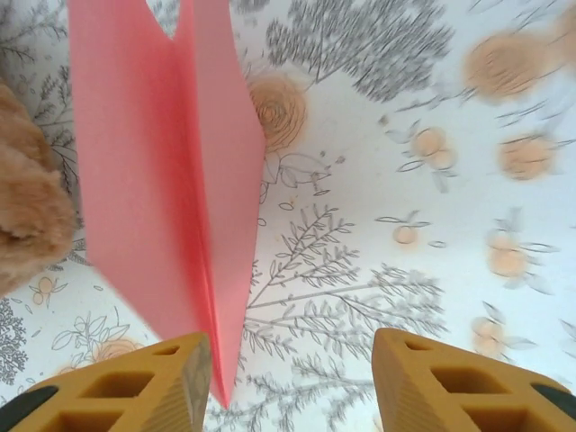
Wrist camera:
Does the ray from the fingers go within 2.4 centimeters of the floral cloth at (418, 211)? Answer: no
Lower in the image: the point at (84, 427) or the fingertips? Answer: In the image, the point at (84, 427) appears lower than the fingertips.
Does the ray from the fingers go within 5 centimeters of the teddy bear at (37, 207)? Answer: no
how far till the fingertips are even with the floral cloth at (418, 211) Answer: About 3.0 inches.
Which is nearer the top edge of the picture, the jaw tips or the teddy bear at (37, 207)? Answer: The teddy bear at (37, 207) is nearer the top of the picture than the jaw tips.
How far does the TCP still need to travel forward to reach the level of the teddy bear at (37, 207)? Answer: That'd be 2.9 inches.
